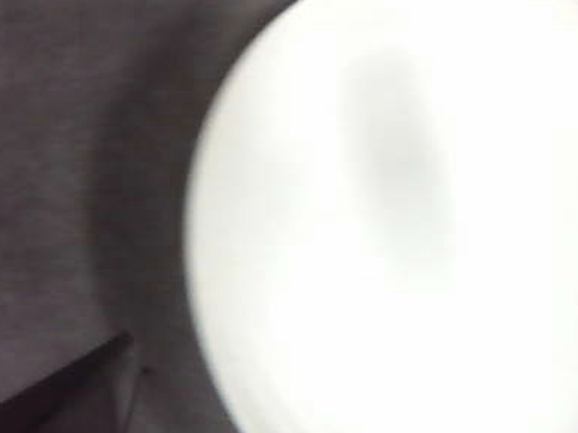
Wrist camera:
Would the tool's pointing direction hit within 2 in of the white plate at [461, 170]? Yes
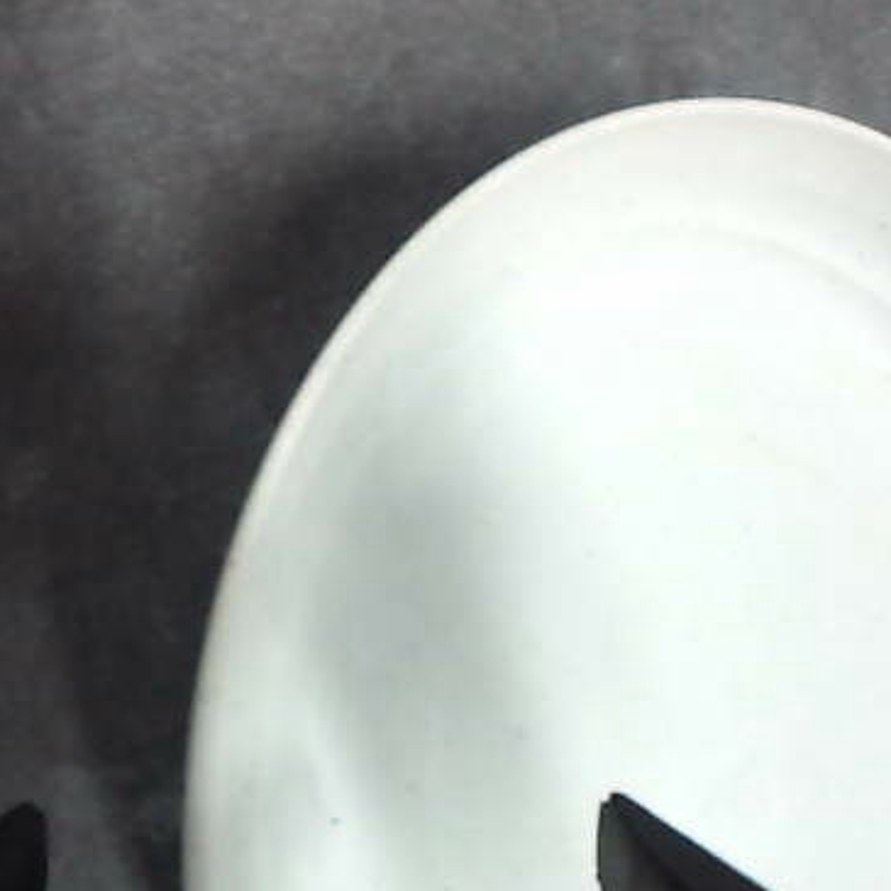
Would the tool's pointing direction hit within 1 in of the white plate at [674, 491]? No
